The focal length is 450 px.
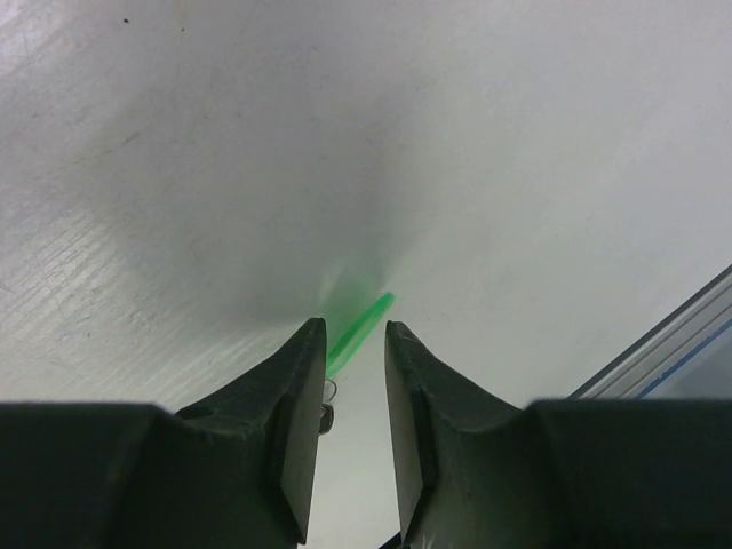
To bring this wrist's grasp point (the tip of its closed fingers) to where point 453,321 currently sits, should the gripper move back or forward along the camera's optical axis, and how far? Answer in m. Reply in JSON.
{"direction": "forward", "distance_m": 0.041}

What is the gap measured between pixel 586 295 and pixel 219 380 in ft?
0.592

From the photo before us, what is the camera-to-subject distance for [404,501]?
100 mm

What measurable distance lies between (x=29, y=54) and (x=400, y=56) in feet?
0.278

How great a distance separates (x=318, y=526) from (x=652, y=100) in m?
0.246

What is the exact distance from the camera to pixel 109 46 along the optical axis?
9.3 centimetres

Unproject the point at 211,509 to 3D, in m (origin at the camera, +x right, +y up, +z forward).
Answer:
(-0.016, -0.025, 0.048)

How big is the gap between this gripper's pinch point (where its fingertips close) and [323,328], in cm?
1.3

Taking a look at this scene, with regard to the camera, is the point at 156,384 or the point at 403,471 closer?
the point at 403,471

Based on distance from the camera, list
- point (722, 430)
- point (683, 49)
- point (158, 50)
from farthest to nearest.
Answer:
point (683, 49)
point (158, 50)
point (722, 430)

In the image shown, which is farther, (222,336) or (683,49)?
(683,49)

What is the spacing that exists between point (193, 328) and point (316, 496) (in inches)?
4.82

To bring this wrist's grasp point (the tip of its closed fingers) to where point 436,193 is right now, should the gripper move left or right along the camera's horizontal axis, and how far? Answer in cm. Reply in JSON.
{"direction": "right", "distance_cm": 2.7}

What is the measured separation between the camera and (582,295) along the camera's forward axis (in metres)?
0.226

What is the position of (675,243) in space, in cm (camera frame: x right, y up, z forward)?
(16.8, 1.6, 24.0)

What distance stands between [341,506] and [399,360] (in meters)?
0.158

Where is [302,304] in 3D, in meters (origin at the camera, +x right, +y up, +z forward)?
(-0.020, -0.011, 0.150)

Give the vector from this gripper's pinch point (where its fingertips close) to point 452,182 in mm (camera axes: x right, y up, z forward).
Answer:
(33, 49, 2)

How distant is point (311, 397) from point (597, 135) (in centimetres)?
14.5

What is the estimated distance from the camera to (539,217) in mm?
180

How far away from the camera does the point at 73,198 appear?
10.4cm

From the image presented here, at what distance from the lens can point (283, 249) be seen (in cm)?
13.6

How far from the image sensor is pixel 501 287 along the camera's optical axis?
0.193 metres

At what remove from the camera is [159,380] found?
5.55 inches

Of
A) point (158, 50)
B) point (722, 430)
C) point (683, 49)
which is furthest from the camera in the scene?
point (683, 49)

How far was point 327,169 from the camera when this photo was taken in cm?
12.9
